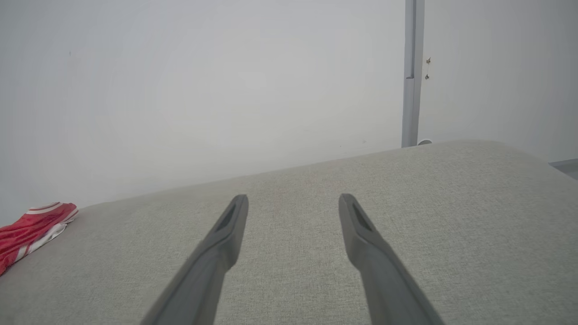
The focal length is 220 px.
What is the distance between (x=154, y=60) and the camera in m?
0.52

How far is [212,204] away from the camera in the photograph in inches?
15.74

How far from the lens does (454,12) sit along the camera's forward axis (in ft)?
1.69

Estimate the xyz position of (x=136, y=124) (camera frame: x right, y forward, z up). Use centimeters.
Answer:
(-41.0, 59.9, 10.3)

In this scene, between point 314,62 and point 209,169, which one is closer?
point 314,62

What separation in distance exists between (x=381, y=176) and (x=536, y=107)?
667 millimetres

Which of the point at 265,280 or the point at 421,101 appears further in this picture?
the point at 421,101

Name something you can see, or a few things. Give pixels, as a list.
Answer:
- garment (31, 226)

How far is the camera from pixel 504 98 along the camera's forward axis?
61.9 cm

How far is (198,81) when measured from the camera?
0.54 metres

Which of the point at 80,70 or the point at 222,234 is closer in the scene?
the point at 222,234

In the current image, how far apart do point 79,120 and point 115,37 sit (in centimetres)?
26.6

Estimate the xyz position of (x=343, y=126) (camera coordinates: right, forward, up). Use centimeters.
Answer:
(15.0, 60.5, 9.7)

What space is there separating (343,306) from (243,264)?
0.12 m

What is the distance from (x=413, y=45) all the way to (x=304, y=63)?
278 mm

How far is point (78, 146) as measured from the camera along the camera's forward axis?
2.085 ft

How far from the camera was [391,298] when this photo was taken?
0.06 m

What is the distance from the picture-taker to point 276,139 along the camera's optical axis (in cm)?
62.3
